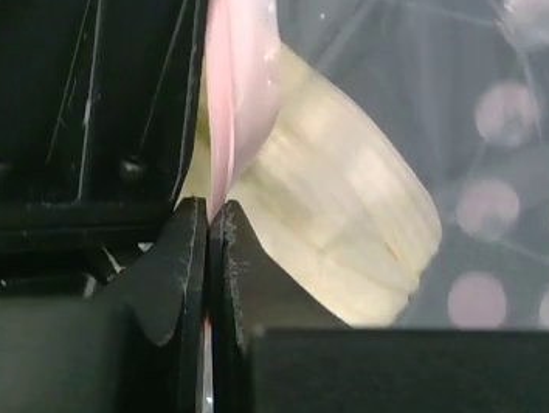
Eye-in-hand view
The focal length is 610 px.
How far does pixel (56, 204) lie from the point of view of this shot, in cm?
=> 10.8
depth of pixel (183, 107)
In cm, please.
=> 12.9
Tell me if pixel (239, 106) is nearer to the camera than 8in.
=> yes
